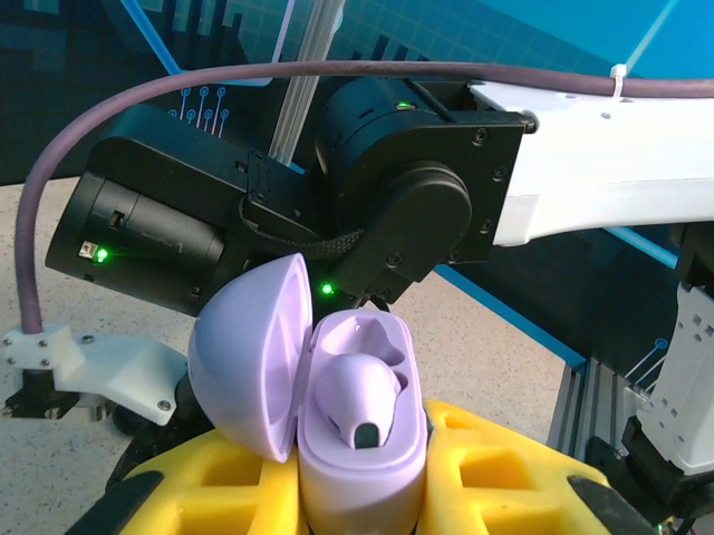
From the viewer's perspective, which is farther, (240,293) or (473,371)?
(473,371)

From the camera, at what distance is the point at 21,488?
29.6 cm

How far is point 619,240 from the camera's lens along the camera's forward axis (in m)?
0.68

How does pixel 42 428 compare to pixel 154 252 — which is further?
pixel 42 428

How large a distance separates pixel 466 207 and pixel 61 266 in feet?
0.46

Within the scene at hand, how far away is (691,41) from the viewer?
0.57 m

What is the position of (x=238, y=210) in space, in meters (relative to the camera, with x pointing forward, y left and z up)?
(0.155, 0.042, 0.020)

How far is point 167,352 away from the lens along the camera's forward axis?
22.7 cm

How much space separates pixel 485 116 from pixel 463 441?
115 mm

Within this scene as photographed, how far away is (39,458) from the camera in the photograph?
1.030ft

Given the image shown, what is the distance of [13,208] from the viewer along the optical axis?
1.661ft

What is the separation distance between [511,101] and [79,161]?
0.62 meters

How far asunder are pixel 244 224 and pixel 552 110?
0.398 feet

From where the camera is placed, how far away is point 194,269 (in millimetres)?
160

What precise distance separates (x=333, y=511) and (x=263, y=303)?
0.116 feet

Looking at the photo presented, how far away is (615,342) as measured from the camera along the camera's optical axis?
72.8 centimetres

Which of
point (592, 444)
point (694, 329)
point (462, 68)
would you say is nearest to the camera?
point (462, 68)

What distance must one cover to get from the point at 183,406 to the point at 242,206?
4.17 inches

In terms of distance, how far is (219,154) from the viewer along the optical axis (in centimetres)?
16.6

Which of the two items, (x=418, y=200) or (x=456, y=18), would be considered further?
(x=456, y=18)

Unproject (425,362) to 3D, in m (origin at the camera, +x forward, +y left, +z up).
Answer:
(0.572, -0.090, -0.126)

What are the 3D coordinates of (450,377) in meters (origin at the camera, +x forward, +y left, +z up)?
(0.568, -0.122, -0.145)

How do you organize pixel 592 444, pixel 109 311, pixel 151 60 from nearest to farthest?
pixel 109 311 < pixel 592 444 < pixel 151 60
